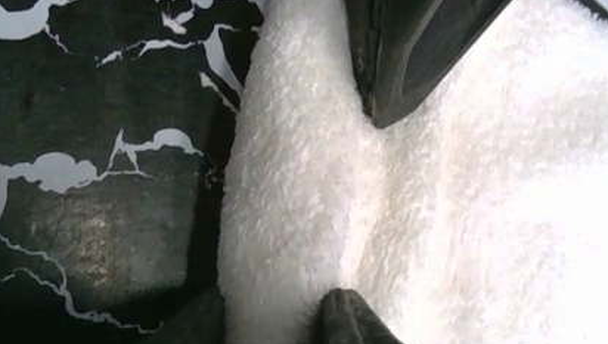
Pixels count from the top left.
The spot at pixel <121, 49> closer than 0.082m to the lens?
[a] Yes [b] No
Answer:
b
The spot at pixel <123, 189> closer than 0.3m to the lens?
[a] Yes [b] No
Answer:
a
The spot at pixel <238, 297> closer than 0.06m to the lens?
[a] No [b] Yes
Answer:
a
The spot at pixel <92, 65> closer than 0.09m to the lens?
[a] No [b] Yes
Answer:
a
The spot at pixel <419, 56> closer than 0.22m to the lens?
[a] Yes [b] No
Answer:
a
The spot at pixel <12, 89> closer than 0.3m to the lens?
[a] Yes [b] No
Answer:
a
